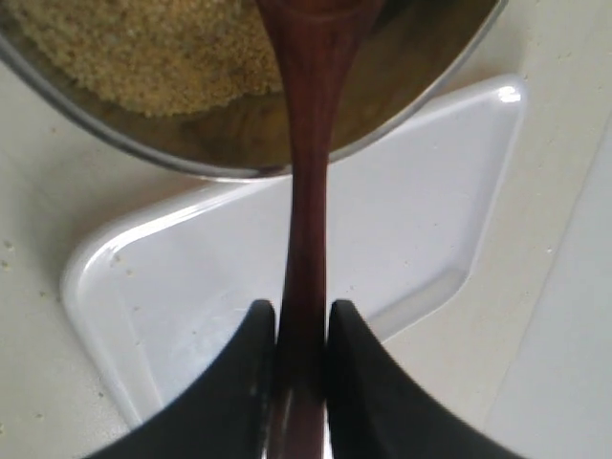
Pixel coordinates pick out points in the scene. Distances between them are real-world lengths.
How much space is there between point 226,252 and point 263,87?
0.10m

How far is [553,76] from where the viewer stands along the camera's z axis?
0.988ft

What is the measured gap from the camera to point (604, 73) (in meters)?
0.34

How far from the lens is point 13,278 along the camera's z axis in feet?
0.55

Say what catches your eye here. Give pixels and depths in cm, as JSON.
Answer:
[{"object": "wooden spoon", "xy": [304, 191], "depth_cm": 10.4}, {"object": "millet", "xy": [144, 49], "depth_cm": 10.1}]

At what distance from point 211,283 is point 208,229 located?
3.3 cm

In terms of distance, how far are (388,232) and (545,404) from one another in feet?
1.60

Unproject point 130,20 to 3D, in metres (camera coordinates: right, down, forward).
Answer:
(-0.035, -0.038, 0.096)

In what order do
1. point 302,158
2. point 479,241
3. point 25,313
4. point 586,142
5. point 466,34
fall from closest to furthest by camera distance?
point 302,158 → point 466,34 → point 25,313 → point 479,241 → point 586,142

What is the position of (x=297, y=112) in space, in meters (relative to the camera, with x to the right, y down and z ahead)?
(-0.001, -0.022, 0.106)

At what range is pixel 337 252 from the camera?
10.65 inches

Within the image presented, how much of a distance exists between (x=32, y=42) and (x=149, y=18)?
0.02 meters

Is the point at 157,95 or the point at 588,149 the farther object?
the point at 588,149

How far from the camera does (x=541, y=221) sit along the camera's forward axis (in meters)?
0.43

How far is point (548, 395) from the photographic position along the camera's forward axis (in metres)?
0.61

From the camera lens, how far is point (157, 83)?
108 mm

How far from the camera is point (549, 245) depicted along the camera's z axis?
1.556 ft

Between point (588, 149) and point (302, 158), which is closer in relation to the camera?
point (302, 158)
